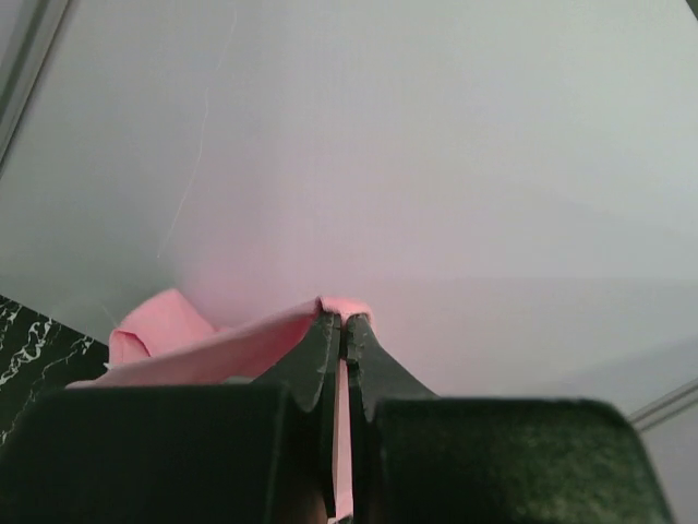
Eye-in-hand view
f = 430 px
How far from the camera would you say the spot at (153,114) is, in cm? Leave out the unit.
52.7

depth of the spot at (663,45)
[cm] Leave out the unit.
49.5

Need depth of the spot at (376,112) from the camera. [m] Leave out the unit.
0.532

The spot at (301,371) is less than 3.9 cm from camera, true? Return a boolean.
false

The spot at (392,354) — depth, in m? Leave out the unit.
0.773

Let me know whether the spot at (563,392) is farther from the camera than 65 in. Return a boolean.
false

